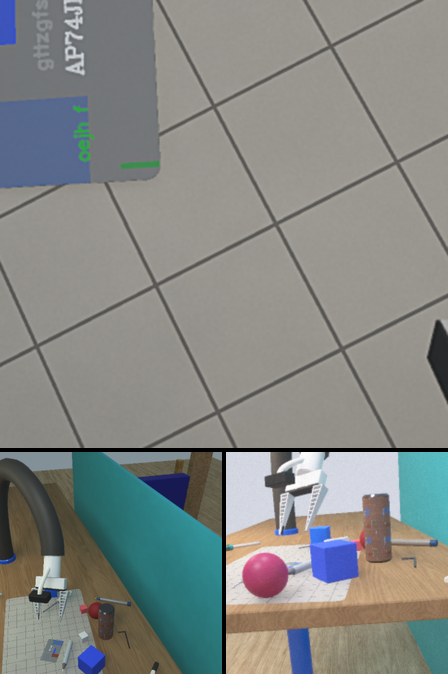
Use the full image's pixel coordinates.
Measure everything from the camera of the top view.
- Is the card positioned to the left or right of the gripper in this frame?
- left
- how far ahead of the gripper tips is the card along its axis
Use millimetres. No need to be exact.
- Around 90 mm to go.
- How far is the card from the tool's pointing line, up or down, in the wrist camera image, in millimetres? No need to be exact.
- 19 mm up relative to the gripper axis.
